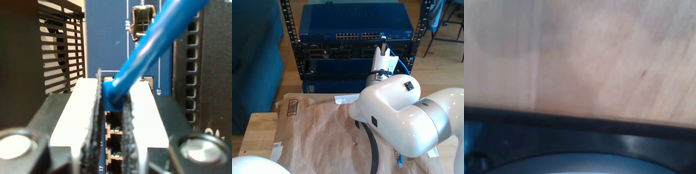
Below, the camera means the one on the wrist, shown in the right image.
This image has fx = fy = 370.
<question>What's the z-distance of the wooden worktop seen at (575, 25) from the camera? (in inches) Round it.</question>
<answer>4</answer>
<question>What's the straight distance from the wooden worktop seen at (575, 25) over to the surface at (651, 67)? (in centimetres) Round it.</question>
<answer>3</answer>
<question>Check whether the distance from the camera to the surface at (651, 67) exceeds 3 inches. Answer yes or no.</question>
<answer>Yes.</answer>
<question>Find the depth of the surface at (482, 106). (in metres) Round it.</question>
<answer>0.13</answer>
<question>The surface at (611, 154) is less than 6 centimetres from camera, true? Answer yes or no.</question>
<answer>No.</answer>
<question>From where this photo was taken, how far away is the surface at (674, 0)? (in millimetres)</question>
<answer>101</answer>
